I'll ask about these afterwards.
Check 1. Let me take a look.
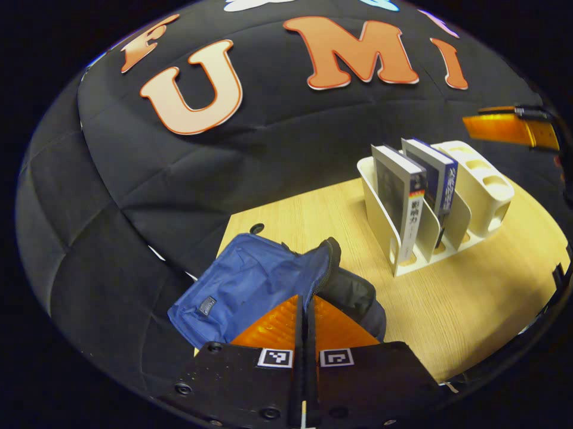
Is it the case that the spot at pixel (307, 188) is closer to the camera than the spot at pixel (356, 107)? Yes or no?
No
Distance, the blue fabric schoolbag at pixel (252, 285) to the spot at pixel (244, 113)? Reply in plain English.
Approximately 20.0 in.
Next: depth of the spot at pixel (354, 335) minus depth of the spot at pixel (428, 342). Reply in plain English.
My estimate is -4.3 in.
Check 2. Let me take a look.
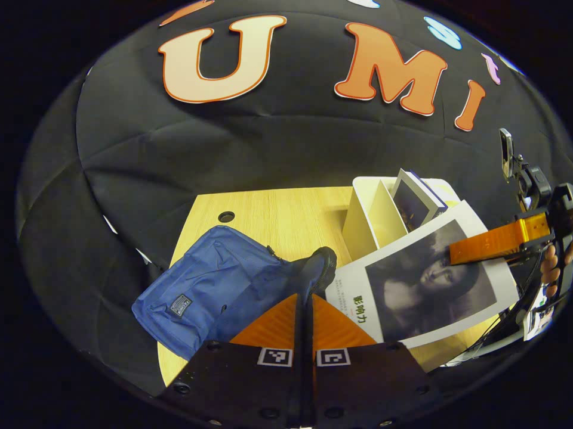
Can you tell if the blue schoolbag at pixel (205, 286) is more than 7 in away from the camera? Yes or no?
Yes
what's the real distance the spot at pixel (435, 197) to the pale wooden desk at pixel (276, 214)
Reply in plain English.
Straight line: 18.1 in.
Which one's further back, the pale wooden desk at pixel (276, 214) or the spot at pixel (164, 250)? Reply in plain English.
The spot at pixel (164, 250).
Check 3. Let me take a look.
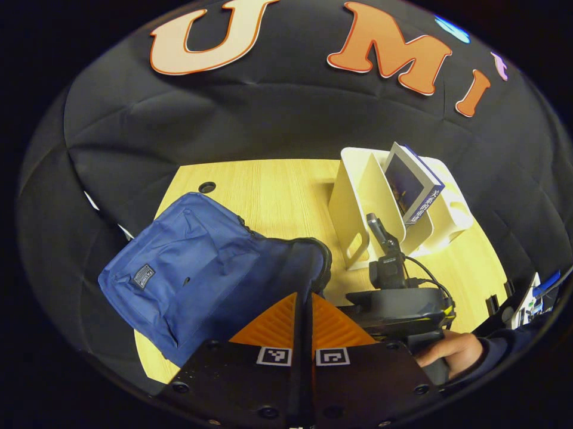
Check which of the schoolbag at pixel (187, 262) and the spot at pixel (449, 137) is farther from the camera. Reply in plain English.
That's the spot at pixel (449, 137).
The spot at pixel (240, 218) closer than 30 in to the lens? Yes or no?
Yes
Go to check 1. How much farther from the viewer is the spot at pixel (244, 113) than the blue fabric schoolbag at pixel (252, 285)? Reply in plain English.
4.9 in farther.
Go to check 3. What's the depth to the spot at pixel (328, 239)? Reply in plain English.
About 18.0 in.
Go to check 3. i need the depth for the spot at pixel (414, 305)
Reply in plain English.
It's about 4.7 in away.
